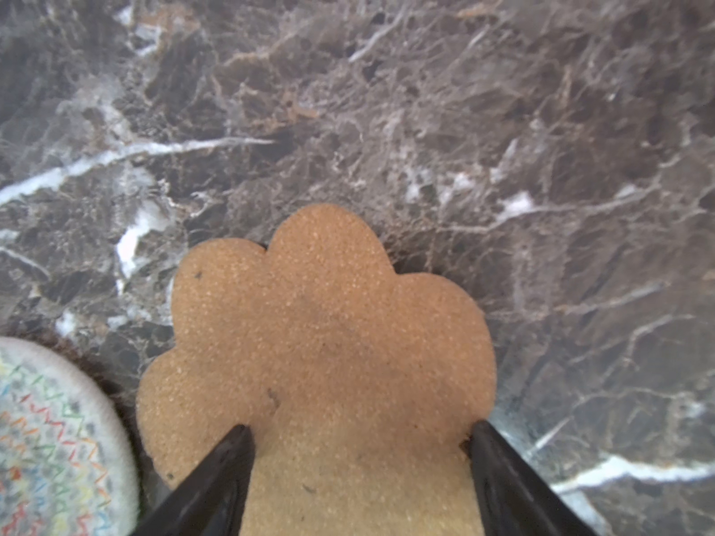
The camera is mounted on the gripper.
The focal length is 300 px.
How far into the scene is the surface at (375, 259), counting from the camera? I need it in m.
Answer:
0.093 meters.
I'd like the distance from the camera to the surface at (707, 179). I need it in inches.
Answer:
3.5 inches.
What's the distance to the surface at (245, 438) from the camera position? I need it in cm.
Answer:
8.8 centimeters.
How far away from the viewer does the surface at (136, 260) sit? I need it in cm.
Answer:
10.5 centimeters.
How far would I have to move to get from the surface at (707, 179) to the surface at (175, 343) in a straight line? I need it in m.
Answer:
0.175 meters.
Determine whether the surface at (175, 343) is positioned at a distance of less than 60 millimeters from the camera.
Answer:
No.
